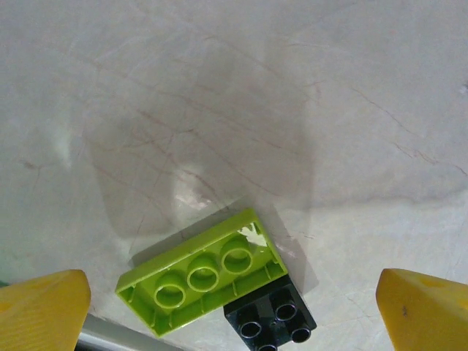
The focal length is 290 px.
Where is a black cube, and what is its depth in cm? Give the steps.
Pixel: (270, 322)
Edges: (239, 336), (304, 303)
Apparent size = sqrt((304 - 239)**2 + (336 - 303)**2) = 73 px
True size ~ 3.0 cm
Distance from the camera = focal length * true size / apparent size = 290 * 3.0 / 73 = 11.9 cm
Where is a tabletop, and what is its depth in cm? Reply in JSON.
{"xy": [220, 110], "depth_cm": 10.6}
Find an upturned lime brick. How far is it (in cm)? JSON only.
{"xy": [201, 278], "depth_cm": 12.1}
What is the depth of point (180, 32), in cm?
9.5
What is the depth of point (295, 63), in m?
0.103
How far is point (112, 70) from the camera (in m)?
0.097
